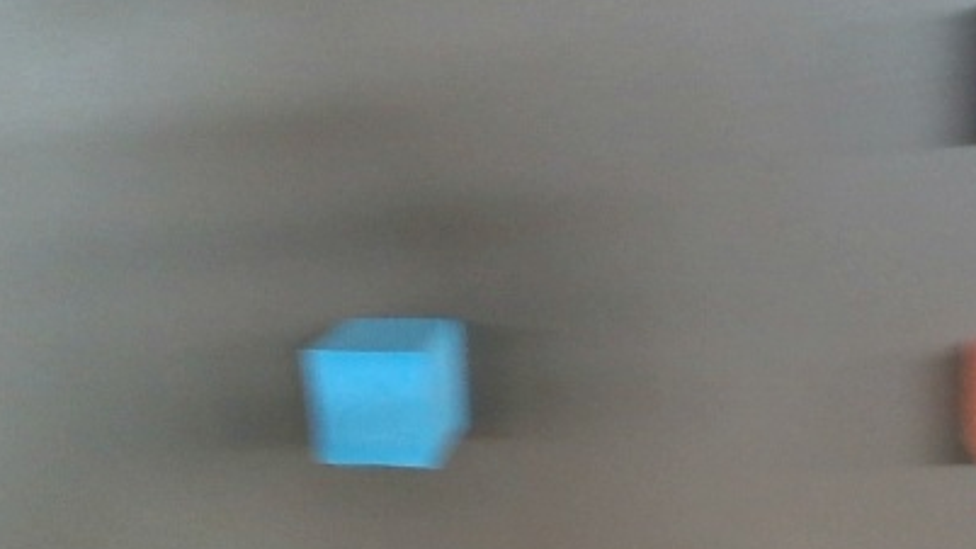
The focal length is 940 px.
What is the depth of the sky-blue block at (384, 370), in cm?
50.2
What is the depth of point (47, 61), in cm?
49.5
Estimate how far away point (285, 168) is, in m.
0.499
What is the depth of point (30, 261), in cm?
53.0
